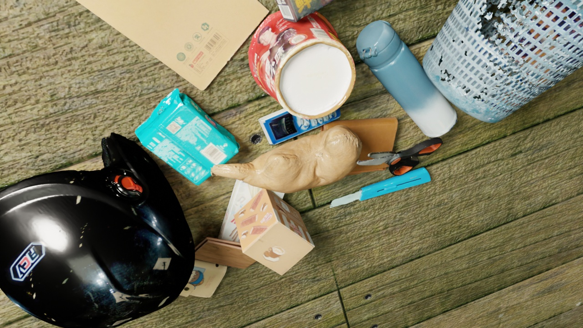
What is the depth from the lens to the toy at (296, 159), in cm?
63.2
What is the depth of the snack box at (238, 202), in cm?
73.1
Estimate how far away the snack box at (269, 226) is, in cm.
68.6
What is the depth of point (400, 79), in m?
0.62
